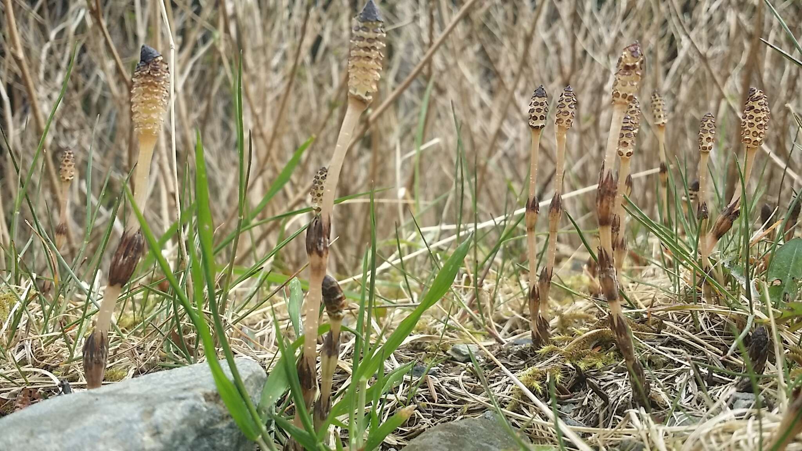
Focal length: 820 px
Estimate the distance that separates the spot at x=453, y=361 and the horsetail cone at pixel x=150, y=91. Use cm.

18

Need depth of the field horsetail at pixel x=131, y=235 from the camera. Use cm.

27

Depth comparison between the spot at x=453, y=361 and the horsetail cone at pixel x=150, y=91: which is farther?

spot at x=453, y=361

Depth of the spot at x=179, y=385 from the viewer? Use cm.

27

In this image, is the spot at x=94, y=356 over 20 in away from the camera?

no

